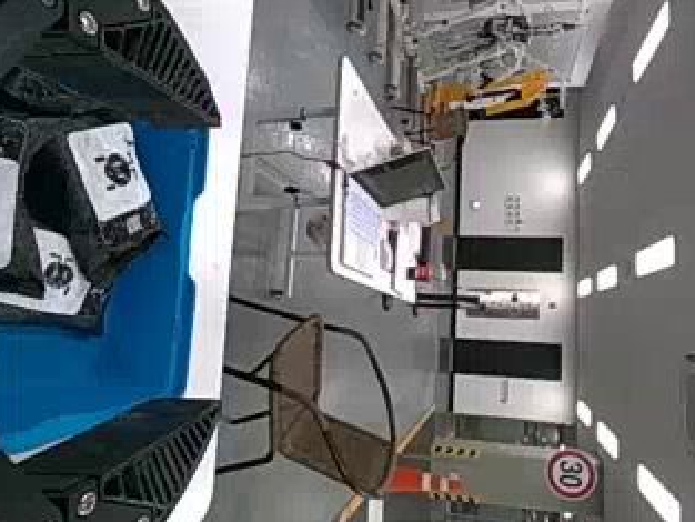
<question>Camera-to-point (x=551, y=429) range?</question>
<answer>900 centimetres</answer>
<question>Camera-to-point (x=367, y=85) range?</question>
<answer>396 centimetres</answer>
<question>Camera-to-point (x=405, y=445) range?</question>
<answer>600 centimetres</answer>
